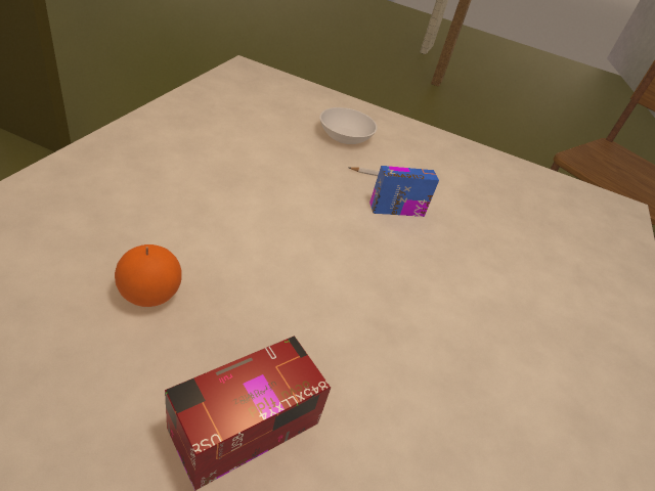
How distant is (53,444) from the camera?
0.419 m

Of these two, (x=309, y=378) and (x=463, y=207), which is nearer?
(x=309, y=378)

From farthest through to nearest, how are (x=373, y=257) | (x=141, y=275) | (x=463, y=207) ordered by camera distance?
(x=463, y=207), (x=373, y=257), (x=141, y=275)

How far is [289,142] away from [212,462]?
0.586m

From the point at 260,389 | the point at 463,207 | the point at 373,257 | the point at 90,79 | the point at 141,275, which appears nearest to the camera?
the point at 260,389

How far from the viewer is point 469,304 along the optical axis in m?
0.643

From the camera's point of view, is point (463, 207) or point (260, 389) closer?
point (260, 389)

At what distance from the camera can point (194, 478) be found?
396 mm

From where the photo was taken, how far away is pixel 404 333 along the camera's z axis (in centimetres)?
58.4

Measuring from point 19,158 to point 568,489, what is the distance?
2186 millimetres

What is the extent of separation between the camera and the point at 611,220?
870 millimetres

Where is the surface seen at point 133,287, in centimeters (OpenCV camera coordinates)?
(-19.9, 4.4, 50.3)

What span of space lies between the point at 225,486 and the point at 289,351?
0.410ft

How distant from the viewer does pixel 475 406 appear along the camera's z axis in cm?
52.7

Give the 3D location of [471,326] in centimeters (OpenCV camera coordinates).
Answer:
(18.0, 10.2, 61.3)

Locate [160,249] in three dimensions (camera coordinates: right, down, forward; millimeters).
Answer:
(-181, 4, 528)

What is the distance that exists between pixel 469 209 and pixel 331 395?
0.440 metres

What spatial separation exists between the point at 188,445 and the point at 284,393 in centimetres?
8.6

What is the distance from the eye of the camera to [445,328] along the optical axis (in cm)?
60.3

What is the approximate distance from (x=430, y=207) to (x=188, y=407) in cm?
52.3

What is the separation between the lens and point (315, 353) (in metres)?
0.539

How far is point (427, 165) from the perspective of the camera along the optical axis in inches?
35.11
